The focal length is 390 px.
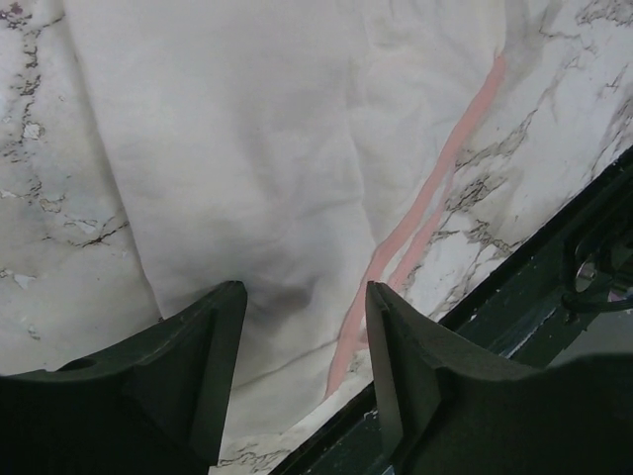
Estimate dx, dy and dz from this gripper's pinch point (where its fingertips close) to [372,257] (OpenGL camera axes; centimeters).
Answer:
(3.2, 1.1, -3.9)

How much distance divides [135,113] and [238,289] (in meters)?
0.068

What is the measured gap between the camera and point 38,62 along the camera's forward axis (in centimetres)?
10.2

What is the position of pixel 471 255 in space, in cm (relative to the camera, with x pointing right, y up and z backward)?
(9.0, -0.8, -22.9)

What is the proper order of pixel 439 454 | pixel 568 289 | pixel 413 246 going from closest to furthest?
pixel 439 454 < pixel 413 246 < pixel 568 289

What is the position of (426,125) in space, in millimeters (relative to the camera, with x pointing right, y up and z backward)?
(50, 54, -179)

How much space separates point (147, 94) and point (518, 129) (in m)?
0.192

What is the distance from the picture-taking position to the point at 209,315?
108 mm

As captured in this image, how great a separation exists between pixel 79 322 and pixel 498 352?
26.7 cm

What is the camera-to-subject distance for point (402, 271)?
0.663 ft

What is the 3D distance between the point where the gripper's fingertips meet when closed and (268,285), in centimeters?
1.8

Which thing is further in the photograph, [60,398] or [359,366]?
[359,366]

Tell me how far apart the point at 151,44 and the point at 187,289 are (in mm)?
82

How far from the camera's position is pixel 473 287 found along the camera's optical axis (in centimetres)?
24.0

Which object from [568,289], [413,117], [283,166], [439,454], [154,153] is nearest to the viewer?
[439,454]

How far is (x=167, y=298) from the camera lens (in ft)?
0.460

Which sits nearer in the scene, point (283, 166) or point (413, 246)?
point (283, 166)

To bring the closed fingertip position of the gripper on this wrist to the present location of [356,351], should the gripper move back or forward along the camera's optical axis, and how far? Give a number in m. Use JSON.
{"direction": "forward", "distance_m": 0.054}

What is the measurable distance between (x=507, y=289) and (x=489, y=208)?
0.235 feet

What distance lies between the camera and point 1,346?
118 millimetres

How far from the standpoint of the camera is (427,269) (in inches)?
8.35

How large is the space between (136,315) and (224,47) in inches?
3.79

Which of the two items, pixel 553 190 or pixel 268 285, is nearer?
pixel 268 285

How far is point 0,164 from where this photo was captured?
0.344ft

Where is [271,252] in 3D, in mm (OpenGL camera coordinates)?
(-19, -4, -156)

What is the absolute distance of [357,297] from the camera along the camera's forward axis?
0.190 m

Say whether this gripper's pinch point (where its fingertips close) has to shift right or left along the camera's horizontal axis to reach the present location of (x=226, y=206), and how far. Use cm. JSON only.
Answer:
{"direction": "left", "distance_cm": 2.7}
